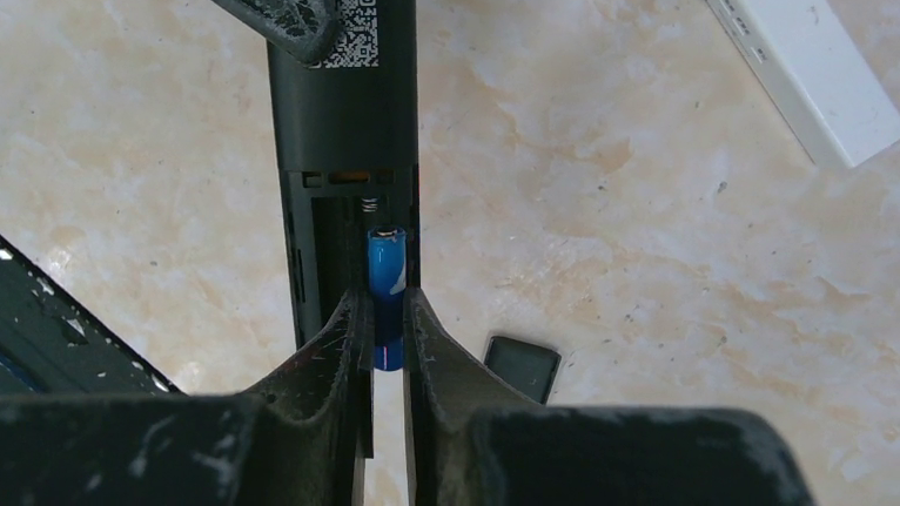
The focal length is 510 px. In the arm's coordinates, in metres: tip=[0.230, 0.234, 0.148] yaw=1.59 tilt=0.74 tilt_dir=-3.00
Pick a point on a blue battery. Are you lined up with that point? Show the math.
Blue battery: at (385, 236)
Where the gripper would land if it went straight down: (388, 297)
Offset right in the picture ≈ 0.000 m
Offset up in the picture ≈ 0.019 m
Picture right, in the arm's axes = (cos(yaw), sin(yaw)) = (cos(1.59), sin(1.59)) = (-0.019, 1.000)
Picture up, in the arm's axes = (-sin(yaw), cos(yaw)) = (-1.000, -0.019)
Move = offset right × picture right + offset up × picture up = 0.000 × (-0.019, 1.000) + 0.019 × (-1.000, -0.019) = (-0.019, 0.000) m
New position = tip + move = (0.230, 0.234) + (-0.019, 0.000) = (0.211, 0.234) m
Length of the move = √((-0.019)² + 0.000²) = 0.019 m
Lined up (within 0.02 m)? 0.019 < 0.02, so yes
